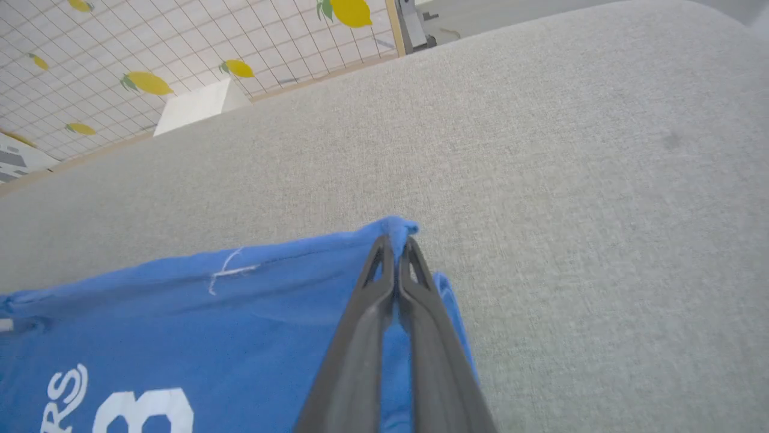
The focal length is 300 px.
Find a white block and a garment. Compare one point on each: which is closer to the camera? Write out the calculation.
White block: pixel (217, 98), depth ≈ 77.3 cm
Garment: pixel (185, 338), depth ≈ 19.1 cm
Comparison: 19.1 < 77.3
Closer to the camera: garment
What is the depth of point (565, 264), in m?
0.168
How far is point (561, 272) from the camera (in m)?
0.166
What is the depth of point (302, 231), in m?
0.220
